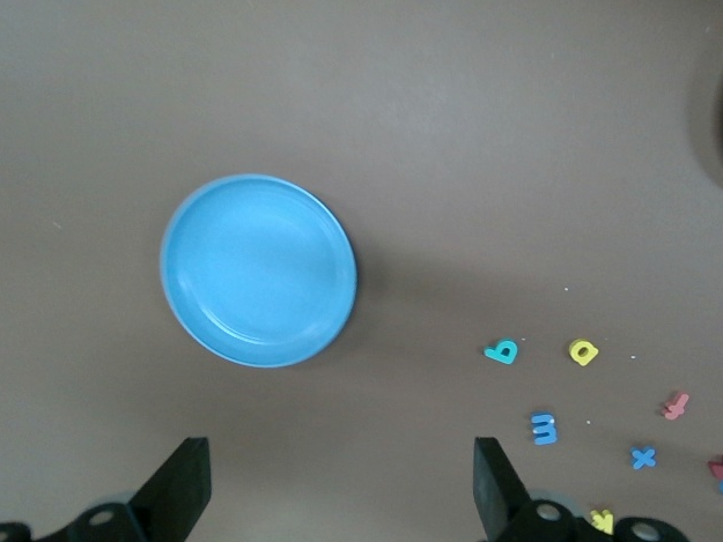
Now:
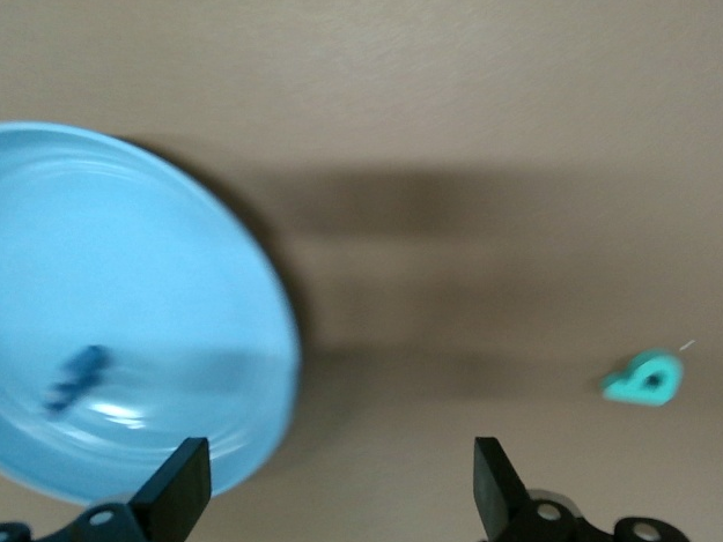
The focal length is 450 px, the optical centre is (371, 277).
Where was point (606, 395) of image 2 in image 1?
[484, 354]
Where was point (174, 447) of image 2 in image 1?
[273, 338]
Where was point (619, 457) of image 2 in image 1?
[486, 389]
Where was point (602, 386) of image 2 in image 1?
[483, 350]
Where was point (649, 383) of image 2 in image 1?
[504, 351]
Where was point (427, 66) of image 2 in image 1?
[436, 194]
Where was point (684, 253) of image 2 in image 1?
[526, 295]
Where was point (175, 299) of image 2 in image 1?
[301, 264]
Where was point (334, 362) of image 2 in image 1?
[364, 311]
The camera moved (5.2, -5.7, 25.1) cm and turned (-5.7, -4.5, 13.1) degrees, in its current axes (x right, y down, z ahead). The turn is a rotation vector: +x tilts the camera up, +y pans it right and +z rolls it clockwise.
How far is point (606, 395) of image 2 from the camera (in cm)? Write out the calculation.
In image 1: (484, 354)
Lens distortion: small
With the camera's turn undone = (484, 354) rotated by (5.7, 4.5, -13.1) degrees = (531, 278)
Disparity in y = 278 - 395 = -117 px
Pixels from centre = 278 - 277 = 1 px
Depth = (focal length * move down - pixels from centre * move ahead) / disparity = (450 * (-5.7) - 1 * 25.1) / (-117) = (-2565 - 25.1) / (-117) = -2590.1 / (-117) = 22.1 cm
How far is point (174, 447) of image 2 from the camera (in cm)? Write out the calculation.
In image 1: (273, 338)
Lens distortion: small
With the camera's turn undone = (273, 338) rotated by (5.7, 4.5, -13.1) degrees = (321, 309)
Disparity in x = 321 - 174 = 147 px
Pixels from centre = 321 - 371 = -50 px
Depth = (focal length * move right - pixels from centre * move ahead) / disparity = (450 * 5.2 - (-50) * 25.1) / 147 = (2340 - (-1255)) / 147 = 3595 / 147 = 24.5 cm
